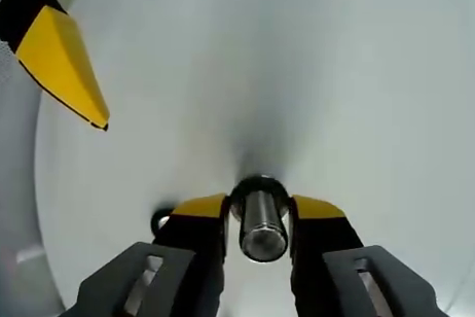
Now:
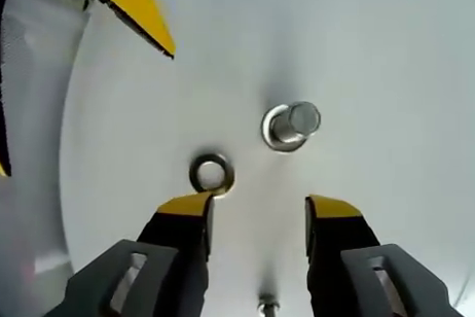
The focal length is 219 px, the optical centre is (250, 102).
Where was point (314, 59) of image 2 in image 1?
[316, 108]
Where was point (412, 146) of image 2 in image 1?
[411, 217]
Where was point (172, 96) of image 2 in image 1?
[137, 134]
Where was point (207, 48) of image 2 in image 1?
[181, 79]
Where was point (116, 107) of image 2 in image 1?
[83, 133]
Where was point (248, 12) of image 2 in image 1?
[240, 32]
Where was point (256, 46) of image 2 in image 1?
[243, 83]
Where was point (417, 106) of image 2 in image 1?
[429, 172]
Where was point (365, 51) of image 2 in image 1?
[384, 101]
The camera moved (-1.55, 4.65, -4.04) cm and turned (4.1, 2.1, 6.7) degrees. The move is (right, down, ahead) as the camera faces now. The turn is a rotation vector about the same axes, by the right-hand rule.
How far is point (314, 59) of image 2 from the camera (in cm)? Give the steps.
In image 1: (316, 108)
Lens distortion: small
Corrected for the turn = (316, 108) rotated by (-4.1, -2.1, -6.7) degrees = (309, 116)
Shift in y = 116 - 59 = 57 px
Pixels from centre = 116 - 102 = 14 px
Depth = (focal length * move down - pixels from centre * move ahead) / shift = (219 * 4.65 - 14 * (-4.04)) / 57 = (1018.35 - (-56.56)) / 57 = 1074.91 / 57 = 18.9 cm
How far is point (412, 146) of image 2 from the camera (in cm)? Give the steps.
In image 1: (411, 217)
Lens distortion: too large to triangulate
Estimated depth: about 16.4 cm
